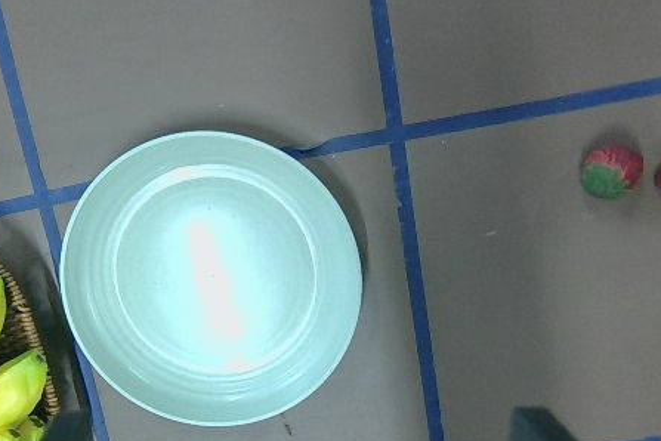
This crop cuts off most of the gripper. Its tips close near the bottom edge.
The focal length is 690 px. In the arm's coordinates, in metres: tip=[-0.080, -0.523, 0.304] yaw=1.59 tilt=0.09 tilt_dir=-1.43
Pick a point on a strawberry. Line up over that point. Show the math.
Strawberry: at (611, 172)
Spot straight below the gripper: (319, 218)
Gap right in the picture ≈ 0.168 m
Gap up in the picture ≈ 0.029 m
Picture right, in the arm's axes = (cos(yaw), sin(yaw)) = (cos(1.59), sin(1.59)) = (-0.019, 1.000)
Picture up, in the arm's axes = (-sin(yaw), cos(yaw)) = (-1.000, -0.019)
Move = gap right × picture right + gap up × picture up = 0.168 × (-0.019, 1.000) + 0.029 × (-1.000, -0.019) = (-0.032, 0.167) m
New position = tip + move = (-0.080, -0.523) + (-0.032, 0.167) = (-0.112, -0.356) m
Distance to move = √((-0.032)² + 0.167²) = 0.170 m
Already lined up (within 0.02 m)? 0.170 ≥ 0.02, so no
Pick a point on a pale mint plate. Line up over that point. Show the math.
Pale mint plate: at (213, 278)
Spot straight below the gripper: (319, 218)
Gap right in the picture ≈ -0.070 m
Gap up in the picture ≈ -0.043 m
Picture right, in the arm's axes = (cos(yaw), sin(yaw)) = (cos(1.59), sin(1.59)) = (-0.019, 1.000)
Picture up, in the arm's axes = (-sin(yaw), cos(yaw)) = (-1.000, -0.019)
Move = gap right × picture right + gap up × picture up = -0.070 × (-0.019, 1.000) + (-0.043) × (-1.000, -0.019) = (0.044, -0.069) m
New position = tip + move = (-0.080, -0.523) + (0.044, -0.069) = (-0.036, -0.592) m
Distance to move = √(0.044² + (-0.069)²) = 0.082 m
Already lined up (within 0.02 m)? 0.082 ≥ 0.02, so no
